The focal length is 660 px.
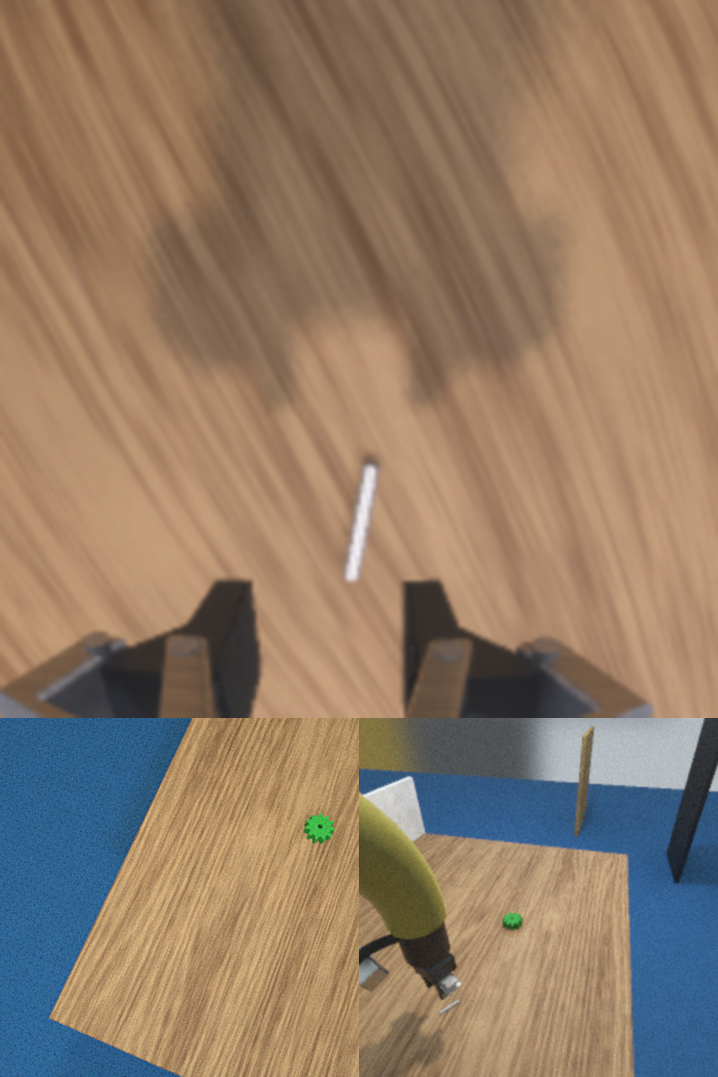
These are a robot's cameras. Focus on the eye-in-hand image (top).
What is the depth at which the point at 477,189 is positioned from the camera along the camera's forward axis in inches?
6.53

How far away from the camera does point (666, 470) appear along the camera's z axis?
0.18 m

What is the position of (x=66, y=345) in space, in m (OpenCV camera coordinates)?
(-0.084, -0.006, 0.177)

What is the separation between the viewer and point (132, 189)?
0.549ft

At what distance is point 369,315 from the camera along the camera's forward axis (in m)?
0.17

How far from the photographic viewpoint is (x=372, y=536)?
0.616 ft

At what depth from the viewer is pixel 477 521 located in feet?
0.61

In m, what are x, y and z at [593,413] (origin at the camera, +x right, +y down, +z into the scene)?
(0.067, 0.014, 0.178)

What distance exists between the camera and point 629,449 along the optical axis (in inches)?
7.09

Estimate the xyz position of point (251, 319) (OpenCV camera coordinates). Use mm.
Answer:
(-29, -11, 175)

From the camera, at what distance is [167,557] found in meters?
0.19

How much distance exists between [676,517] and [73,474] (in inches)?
7.40

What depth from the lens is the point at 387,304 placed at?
173 millimetres
